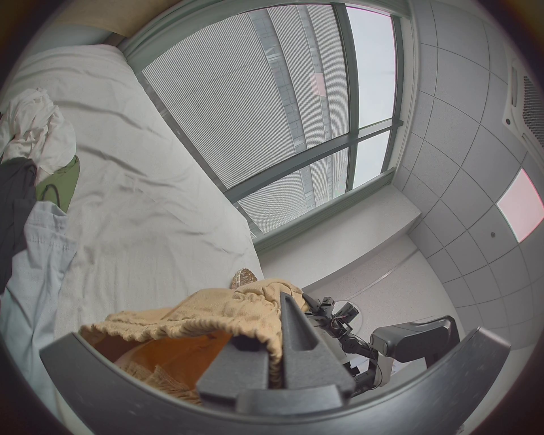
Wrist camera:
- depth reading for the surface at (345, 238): 208.1 cm.
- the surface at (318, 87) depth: 102.9 cm.
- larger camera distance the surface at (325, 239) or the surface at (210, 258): The surface at (325, 239).
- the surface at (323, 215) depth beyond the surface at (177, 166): 147.0 cm.
